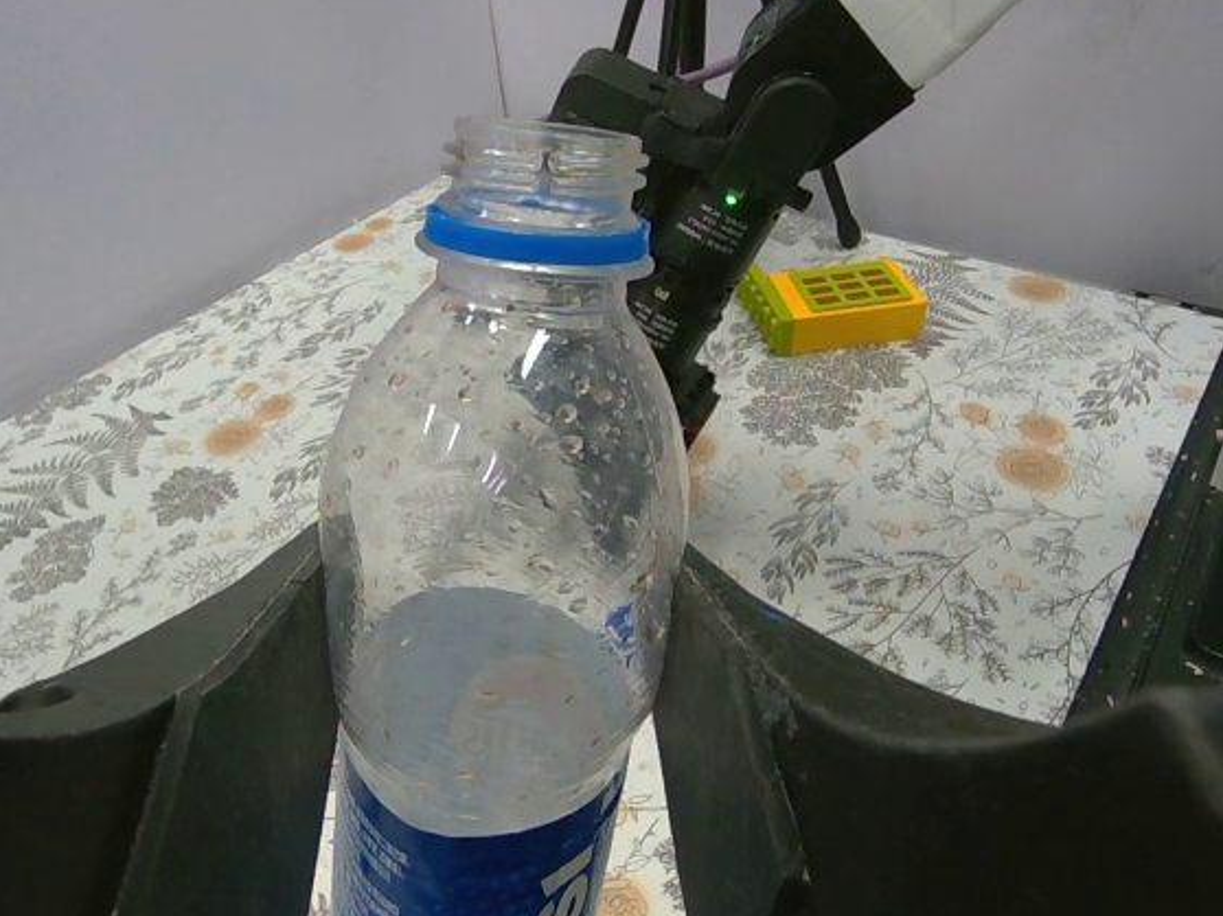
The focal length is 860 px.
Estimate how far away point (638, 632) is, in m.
0.117
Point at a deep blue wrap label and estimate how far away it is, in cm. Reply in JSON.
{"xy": [415, 890], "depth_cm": 12.6}
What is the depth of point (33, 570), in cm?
54.2
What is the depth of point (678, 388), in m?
0.439
